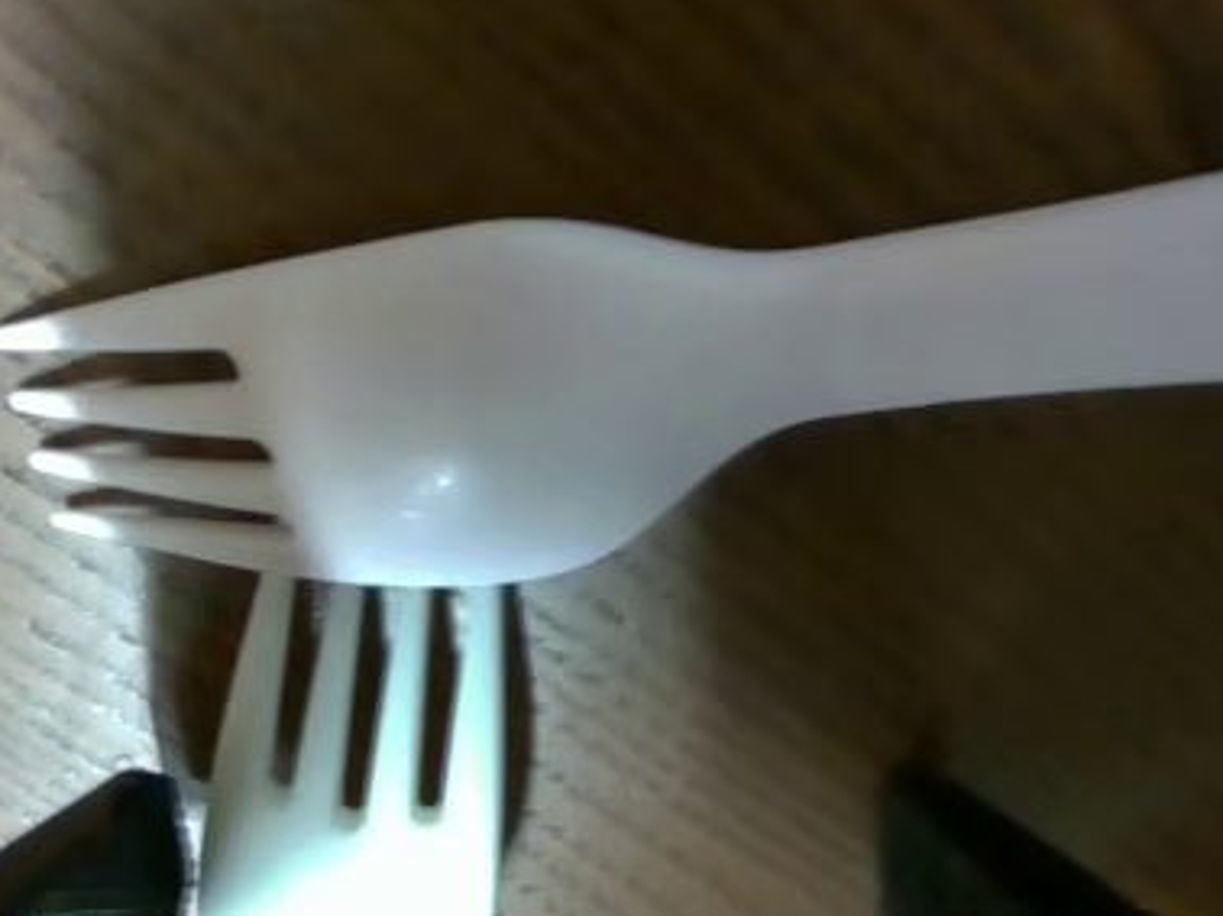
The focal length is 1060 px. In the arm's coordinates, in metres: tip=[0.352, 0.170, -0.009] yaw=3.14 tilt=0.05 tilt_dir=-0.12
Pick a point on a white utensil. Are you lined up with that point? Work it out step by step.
White utensil: pixel (351, 891)
Where the gripper would land: (507, 831)
Error right in the picture ≈ -0.013 m
Error up in the picture ≈ -0.001 m
Picture right, in the arm's axes = (cos(yaw), sin(yaw)) = (cos(3.14), sin(3.14)) = (-1.000, 0.002)
Picture up, in the arm's axes = (-sin(yaw), cos(yaw)) = (-0.002, -1.000)
Move = error right × picture right + error up × picture up = -0.013 × (-1.000, 0.002) + (-0.001) × (-0.002, -1.000) = (0.013, 0.001) m
Goal = tip + move = (0.352, 0.170) + (0.013, 0.001) = (0.365, 0.171) m
Distance to move = √(0.013² + 0.001²) = 0.013 m
Lined up (within 0.02 m)? 0.013 < 0.02, so yes
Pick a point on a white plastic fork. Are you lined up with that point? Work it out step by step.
White plastic fork: pixel (506, 373)
Where the gripper would land: (507, 831)
Error right in the picture ≈ 0.000 m
Error up in the picture ≈ 0.047 m
Picture right, in the arm's axes = (cos(yaw), sin(yaw)) = (cos(3.14), sin(3.14)) = (-1.000, 0.002)
Picture up, in the arm's axes = (-sin(yaw), cos(yaw)) = (-0.002, -1.000)
Move = error right × picture right + error up × picture up = 0.000 × (-1.000, 0.002) + 0.047 × (-0.002, -1.000) = (0.000, -0.047) m
Goal = tip + move = (0.352, 0.170) + (0.000, -0.047) = (0.352, 0.123) m
Distance to move = √(0.000² + (-0.047)²) = 0.047 m
Lined up (within 0.02 m)? 0.047 ≥ 0.02, so no
